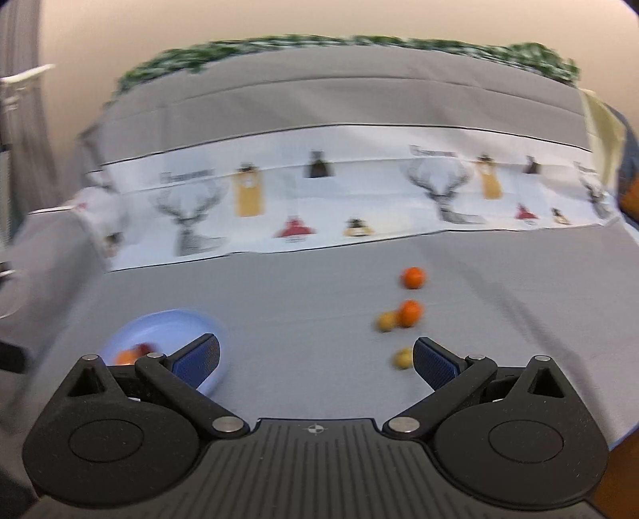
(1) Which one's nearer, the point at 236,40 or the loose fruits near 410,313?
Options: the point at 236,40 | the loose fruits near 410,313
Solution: the loose fruits near 410,313
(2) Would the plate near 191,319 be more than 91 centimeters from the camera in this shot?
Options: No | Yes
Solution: No
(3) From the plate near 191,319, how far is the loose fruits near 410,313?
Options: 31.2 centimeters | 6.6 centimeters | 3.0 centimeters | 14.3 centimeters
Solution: 31.2 centimeters
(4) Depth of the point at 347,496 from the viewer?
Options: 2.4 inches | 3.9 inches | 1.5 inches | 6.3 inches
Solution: 1.5 inches
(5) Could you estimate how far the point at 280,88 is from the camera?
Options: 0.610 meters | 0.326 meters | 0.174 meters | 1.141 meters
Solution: 0.610 meters
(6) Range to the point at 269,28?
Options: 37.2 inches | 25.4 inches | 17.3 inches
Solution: 25.4 inches
